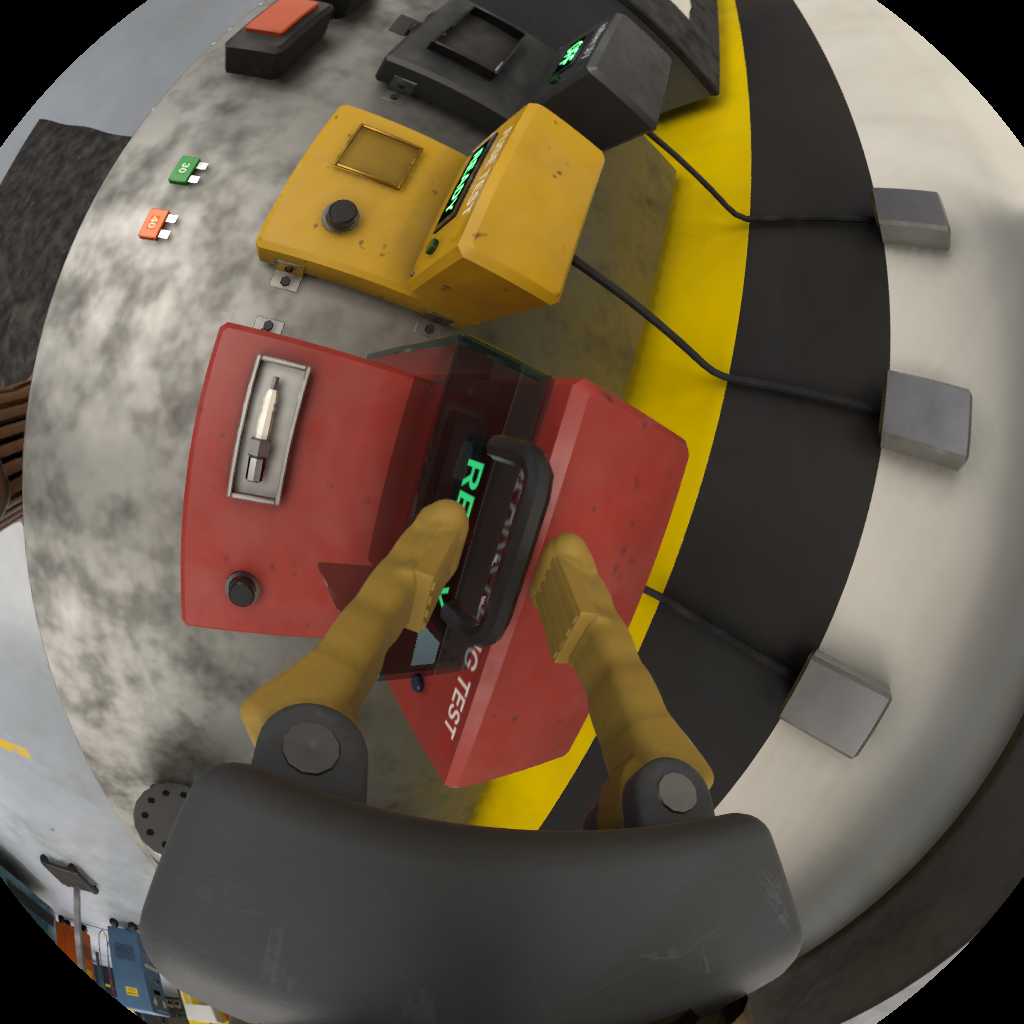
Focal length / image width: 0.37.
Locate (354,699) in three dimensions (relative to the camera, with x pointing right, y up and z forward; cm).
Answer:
(-3.0, -3.6, 6.2)

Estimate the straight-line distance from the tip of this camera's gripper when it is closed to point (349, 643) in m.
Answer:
0.074

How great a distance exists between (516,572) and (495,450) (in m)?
0.045

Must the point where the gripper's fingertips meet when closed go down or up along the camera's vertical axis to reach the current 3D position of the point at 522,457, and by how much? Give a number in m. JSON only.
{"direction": "up", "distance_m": 0.033}

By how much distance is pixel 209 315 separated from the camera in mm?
222

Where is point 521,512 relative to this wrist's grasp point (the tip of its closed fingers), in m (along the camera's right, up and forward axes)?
(0.007, 0.015, -0.012)

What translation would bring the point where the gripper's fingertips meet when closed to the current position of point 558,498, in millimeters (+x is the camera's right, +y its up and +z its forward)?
(25, 21, 37)

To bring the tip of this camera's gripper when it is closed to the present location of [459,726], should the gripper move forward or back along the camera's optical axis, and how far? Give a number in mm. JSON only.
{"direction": "forward", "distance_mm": 60}

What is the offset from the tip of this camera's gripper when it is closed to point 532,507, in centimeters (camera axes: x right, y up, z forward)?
(1.1, 1.6, -1.4)

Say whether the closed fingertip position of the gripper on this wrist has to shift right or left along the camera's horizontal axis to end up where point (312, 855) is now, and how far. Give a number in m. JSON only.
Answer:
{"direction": "left", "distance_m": 0.016}

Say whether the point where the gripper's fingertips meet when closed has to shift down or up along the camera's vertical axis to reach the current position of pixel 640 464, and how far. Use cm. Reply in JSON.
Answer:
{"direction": "up", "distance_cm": 4.1}

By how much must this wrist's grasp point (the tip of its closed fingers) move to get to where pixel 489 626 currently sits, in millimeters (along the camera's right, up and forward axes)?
(-4, -25, -7)

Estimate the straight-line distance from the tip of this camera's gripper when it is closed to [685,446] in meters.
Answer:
0.154

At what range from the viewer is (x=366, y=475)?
304 millimetres

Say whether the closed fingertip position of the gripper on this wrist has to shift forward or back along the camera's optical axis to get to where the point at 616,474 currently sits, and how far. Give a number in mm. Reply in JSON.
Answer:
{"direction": "forward", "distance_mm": 55}

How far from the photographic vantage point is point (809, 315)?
308mm

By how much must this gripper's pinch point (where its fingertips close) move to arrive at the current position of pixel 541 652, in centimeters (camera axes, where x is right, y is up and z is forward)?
(2.0, -6.2, 6.3)

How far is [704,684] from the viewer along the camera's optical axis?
368 millimetres

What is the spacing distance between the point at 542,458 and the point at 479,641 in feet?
0.225
